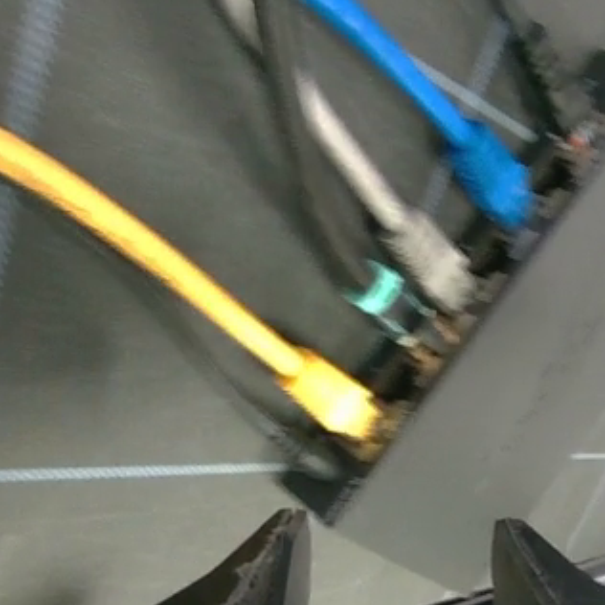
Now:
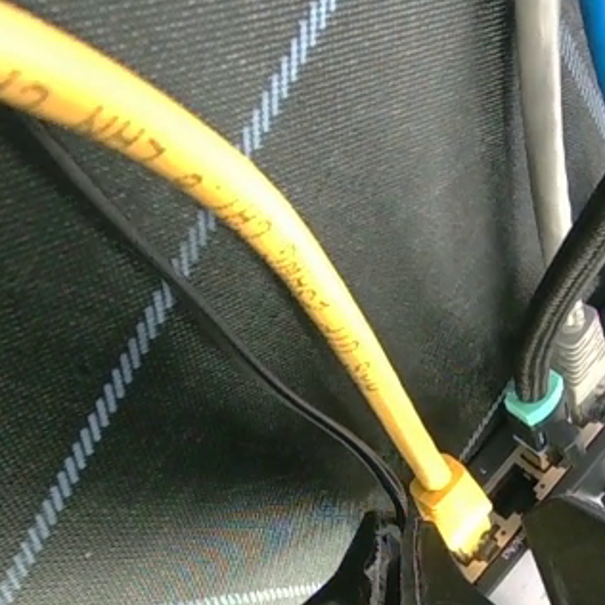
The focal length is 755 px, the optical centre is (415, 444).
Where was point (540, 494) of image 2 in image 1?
[421, 384]
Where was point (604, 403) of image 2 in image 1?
[474, 297]
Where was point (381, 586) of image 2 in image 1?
on the gripper
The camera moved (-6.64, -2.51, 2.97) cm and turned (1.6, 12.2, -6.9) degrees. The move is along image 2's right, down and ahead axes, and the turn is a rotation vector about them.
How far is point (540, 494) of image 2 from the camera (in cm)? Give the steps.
Same point in image 1: (421, 384)
Lens distortion: small
Without the rotation = (421, 384) rotated by (-1.6, -12.2, 6.9) degrees = (265, 396)
Shift in x = 265 - 540 = -275 px
Pixels from centre = 265 - 415 = -150 px
Depth = (focal length × move right - pixels from centre × move ahead) / shift = (755 × (-6.64) - (-150) × 2.97) / (-275) = (-5013.2 - (-445.5)) / (-275) = -4567.7 / (-275) = 16.6 cm
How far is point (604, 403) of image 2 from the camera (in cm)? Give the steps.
Same point in image 1: (474, 297)
Lens distortion: small
Without the rotation = (474, 297) rotated by (-1.6, -12.2, 6.9) degrees = (329, 317)
Shift in x = 329 - 604 = -275 px
Pixels from centre = 329 - 415 = -86 px
Depth = (focal length × move right - pixels from centre × move ahead) / shift = (755 × (-6.64) - (-86) × 2.97) / (-275) = (-5013.2 - (-255.42)) / (-275) = -4757.78 / (-275) = 17.3 cm
